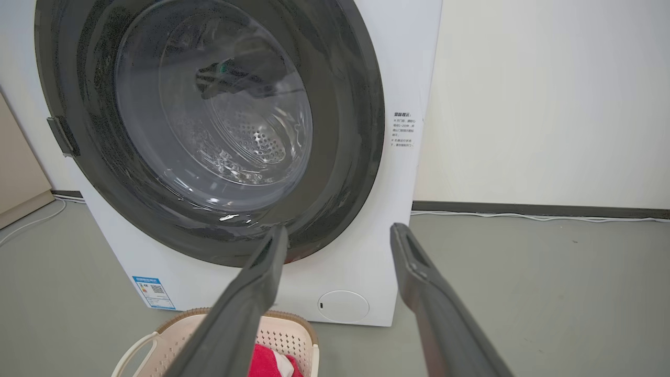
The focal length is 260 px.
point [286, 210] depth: 44 cm
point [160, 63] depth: 38 cm
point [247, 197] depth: 48 cm
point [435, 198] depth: 109 cm
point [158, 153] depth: 46 cm
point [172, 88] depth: 41 cm
